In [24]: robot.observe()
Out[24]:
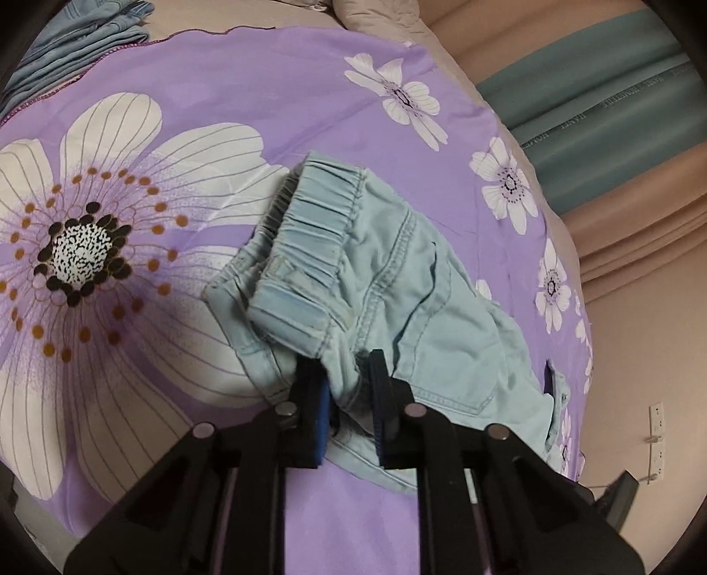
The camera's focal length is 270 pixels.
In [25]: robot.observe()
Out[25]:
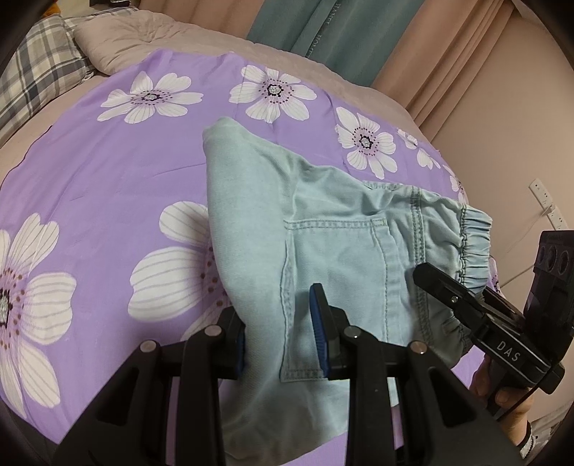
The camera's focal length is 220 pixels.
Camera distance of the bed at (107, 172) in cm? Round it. The bed at (107, 172) sits about 22 cm away.
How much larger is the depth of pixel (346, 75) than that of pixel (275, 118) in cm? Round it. Pixel (346, 75) is farther by 60 cm.
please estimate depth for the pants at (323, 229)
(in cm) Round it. The camera is 15 cm from the pants at (323, 229).
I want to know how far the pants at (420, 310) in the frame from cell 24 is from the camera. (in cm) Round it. I'd estimate 14 cm.
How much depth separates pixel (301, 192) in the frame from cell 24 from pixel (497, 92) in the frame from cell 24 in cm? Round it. Approximately 79 cm.
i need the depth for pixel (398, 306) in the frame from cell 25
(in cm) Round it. The camera is 14 cm from pixel (398, 306) in the frame from cell 25.
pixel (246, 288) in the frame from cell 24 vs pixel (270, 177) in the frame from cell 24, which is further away It's pixel (270, 177) in the frame from cell 24.
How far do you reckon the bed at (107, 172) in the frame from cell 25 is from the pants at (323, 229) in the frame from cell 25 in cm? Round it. I get 30 cm.
